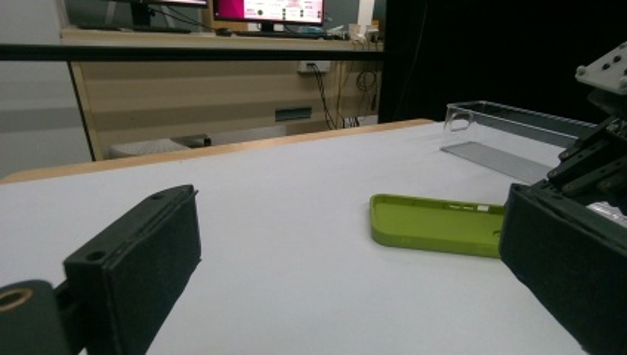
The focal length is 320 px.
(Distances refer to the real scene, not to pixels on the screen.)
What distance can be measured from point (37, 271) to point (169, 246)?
233 millimetres

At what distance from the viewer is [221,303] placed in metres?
0.213

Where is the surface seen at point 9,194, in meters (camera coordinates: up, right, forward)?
(-0.018, -0.313, 0.327)

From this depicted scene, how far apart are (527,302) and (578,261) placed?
7.82 inches

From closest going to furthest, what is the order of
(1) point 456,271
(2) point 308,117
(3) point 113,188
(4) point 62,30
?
1. (1) point 456,271
2. (3) point 113,188
3. (4) point 62,30
4. (2) point 308,117

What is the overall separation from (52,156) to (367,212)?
1.359 metres

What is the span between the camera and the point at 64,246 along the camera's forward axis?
0.258 metres

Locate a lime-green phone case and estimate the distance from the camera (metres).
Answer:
[435,222], 0.314 metres

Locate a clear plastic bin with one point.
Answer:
(510,117)

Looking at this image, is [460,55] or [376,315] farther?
[460,55]

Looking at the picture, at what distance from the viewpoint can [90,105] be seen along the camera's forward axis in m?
1.226

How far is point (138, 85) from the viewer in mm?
1279

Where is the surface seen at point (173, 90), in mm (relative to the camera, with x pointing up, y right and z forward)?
(367, -597, 1356)

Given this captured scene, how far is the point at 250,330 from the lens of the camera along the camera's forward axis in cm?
19.5

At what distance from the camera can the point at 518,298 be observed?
0.754 ft

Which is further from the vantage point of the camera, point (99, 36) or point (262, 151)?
point (99, 36)

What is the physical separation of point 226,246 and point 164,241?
0.204 metres

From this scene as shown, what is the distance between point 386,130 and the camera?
0.616 meters

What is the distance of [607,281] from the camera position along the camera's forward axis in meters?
0.062
